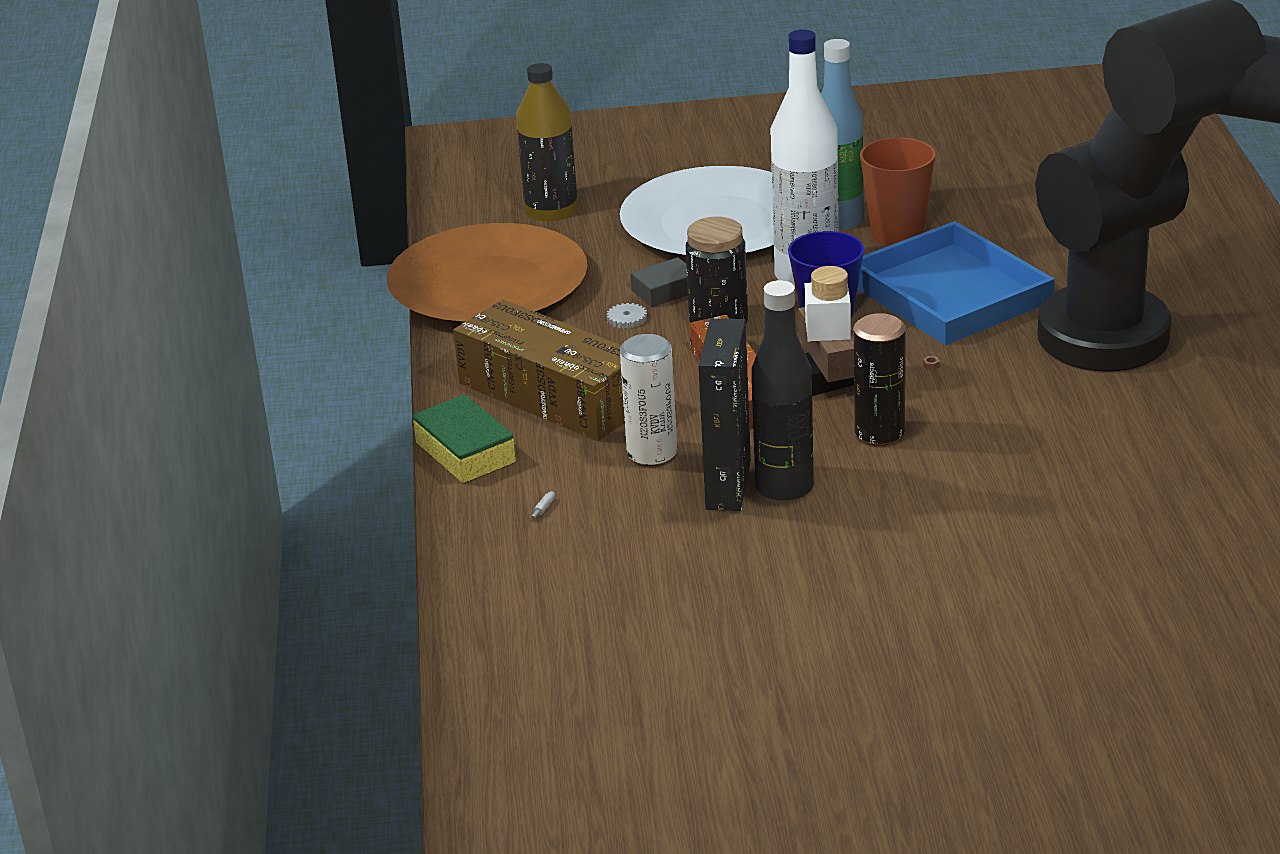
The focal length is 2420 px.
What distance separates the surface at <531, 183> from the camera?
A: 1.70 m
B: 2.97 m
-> B
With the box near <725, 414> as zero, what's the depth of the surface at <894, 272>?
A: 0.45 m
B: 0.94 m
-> A
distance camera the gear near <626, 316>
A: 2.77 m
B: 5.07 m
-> A
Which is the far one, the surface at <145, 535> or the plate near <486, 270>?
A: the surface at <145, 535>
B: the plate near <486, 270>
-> B
